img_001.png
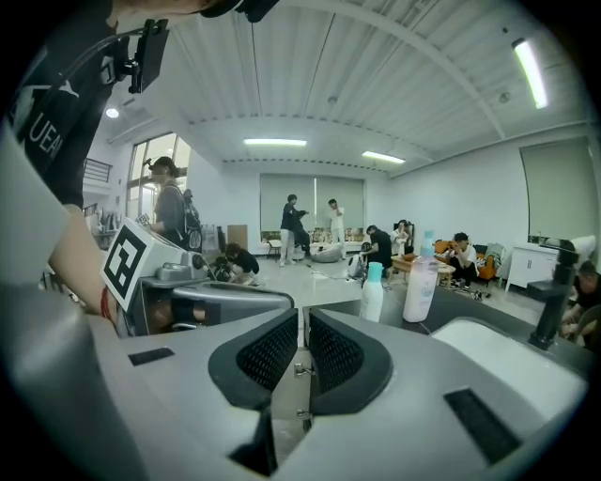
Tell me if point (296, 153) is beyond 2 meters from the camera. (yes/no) yes
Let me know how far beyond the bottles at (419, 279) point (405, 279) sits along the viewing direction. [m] 1.96
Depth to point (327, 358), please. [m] 0.07
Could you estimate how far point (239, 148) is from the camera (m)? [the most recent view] 2.97
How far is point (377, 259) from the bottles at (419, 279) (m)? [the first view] 2.34
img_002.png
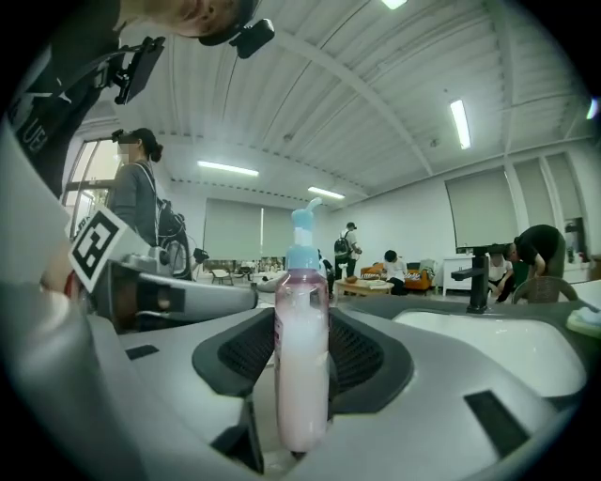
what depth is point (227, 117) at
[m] 1.55
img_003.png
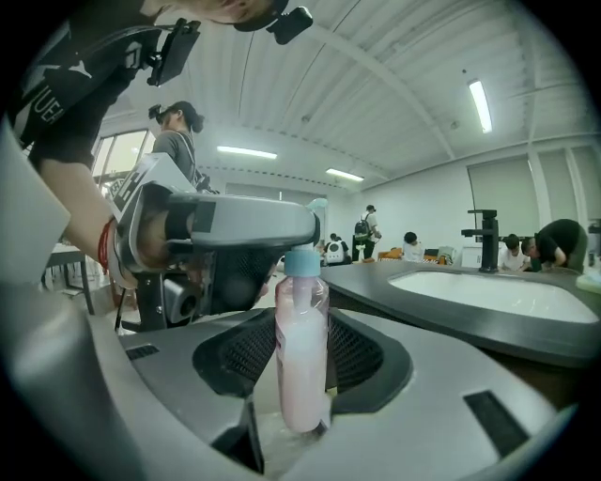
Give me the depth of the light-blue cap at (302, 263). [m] 0.09
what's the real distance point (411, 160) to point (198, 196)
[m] 4.34
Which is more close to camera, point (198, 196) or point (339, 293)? point (198, 196)
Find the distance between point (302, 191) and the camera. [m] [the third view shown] 4.63
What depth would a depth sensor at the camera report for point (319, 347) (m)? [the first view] 0.08
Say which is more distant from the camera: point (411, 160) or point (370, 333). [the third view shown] point (411, 160)
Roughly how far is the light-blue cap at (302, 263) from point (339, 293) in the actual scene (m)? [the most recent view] 0.19
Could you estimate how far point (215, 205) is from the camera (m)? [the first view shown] 3.62
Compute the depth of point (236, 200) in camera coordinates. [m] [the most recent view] 0.07
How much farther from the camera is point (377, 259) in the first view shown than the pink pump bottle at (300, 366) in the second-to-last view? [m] 2.19
